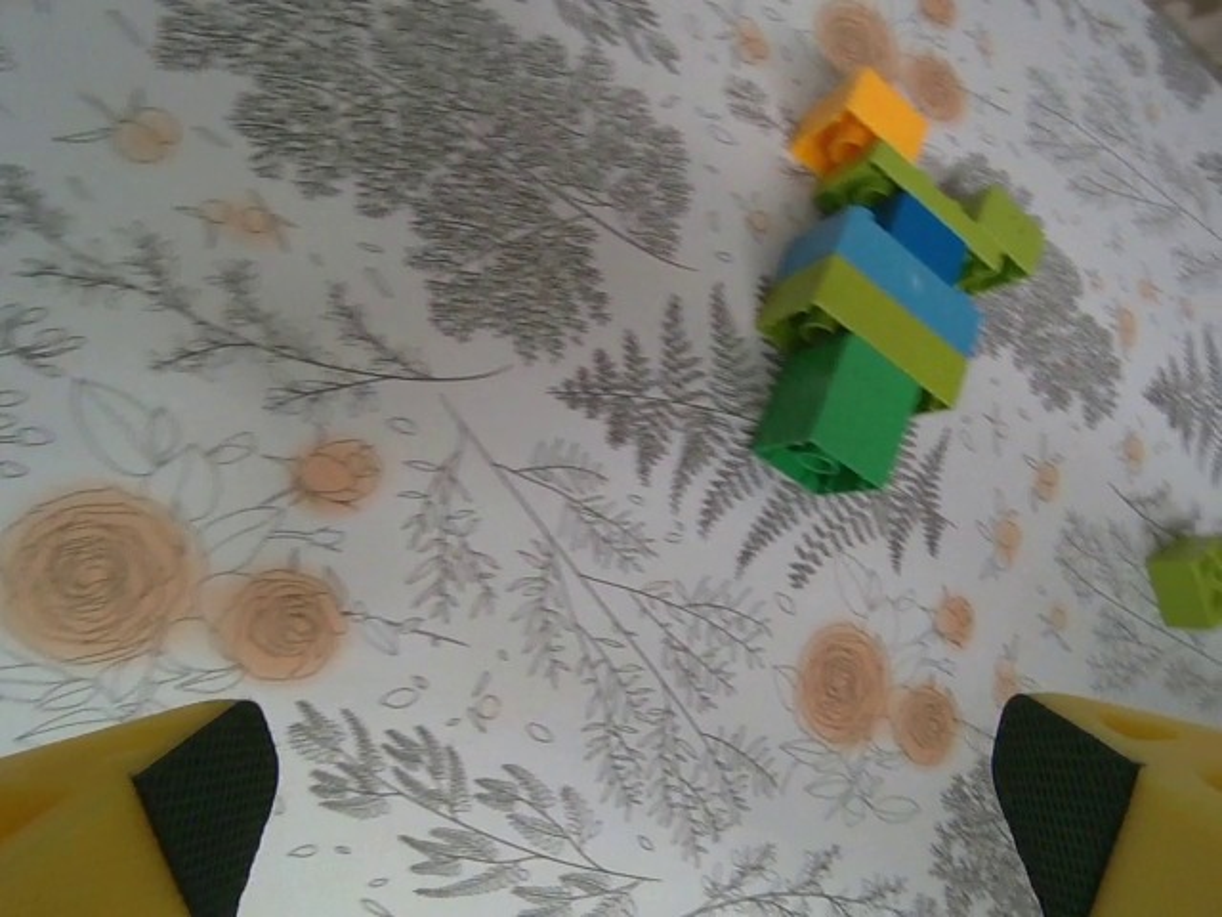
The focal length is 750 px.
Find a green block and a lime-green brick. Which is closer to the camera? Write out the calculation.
Green block: at (842, 402), depth ≈ 22.2 cm
Lime-green brick: at (1186, 572), depth ≈ 31.3 cm
Compare the depths: 22.2 < 31.3
Closer: green block
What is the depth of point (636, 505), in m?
0.225
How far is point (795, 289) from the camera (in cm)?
23.8
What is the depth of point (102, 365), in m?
0.171
